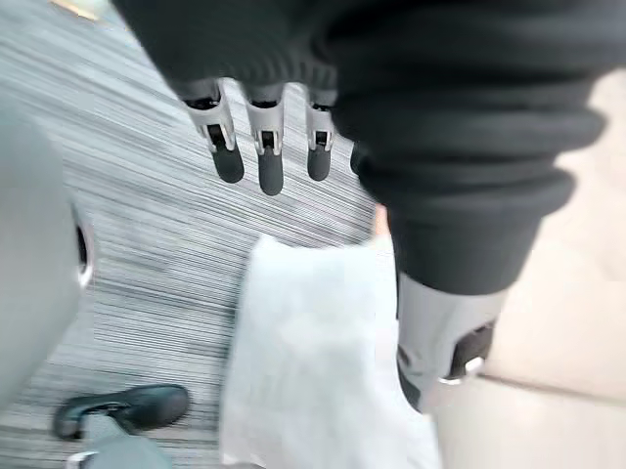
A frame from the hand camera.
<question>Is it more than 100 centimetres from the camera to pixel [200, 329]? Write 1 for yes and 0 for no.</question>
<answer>0</answer>
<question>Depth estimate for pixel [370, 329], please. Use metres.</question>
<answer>0.353 metres</answer>
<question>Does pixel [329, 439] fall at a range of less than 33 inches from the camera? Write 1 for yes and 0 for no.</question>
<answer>1</answer>
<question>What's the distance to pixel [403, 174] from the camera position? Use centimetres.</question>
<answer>6.1 centimetres</answer>
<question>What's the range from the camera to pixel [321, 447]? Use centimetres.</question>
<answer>34.8 centimetres</answer>
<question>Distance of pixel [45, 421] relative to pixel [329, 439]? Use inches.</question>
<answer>16.4 inches</answer>
